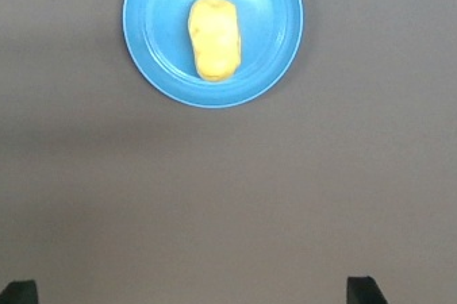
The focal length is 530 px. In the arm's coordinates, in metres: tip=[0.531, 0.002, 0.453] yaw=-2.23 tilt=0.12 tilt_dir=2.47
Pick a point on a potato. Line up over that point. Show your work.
Potato: pixel (214, 37)
Spot straight below the gripper: (213, 64)
Offset right in the image ≈ 0.001 m
Offset up in the image ≈ 0.028 m
Image right, in the arm's axes = (cos(yaw), sin(yaw)) = (cos(-2.23), sin(-2.23)) = (-0.612, -0.790)
Image up, in the arm's axes = (-sin(yaw), cos(yaw)) = (0.790, -0.612)
Move = offset right · image right + offset up · image up = 0.001 · (-0.612, -0.790) + 0.028 · (0.790, -0.612) = (0.022, -0.018) m
Target = tip + move = (0.531, 0.002) + (0.022, -0.018) = (0.553, -0.016) m
Length of the move = √(0.022² + (-0.018)²) = 0.028 m
Lined up to begin with (within 0.02 m)? 0.028 ≥ 0.02, so no
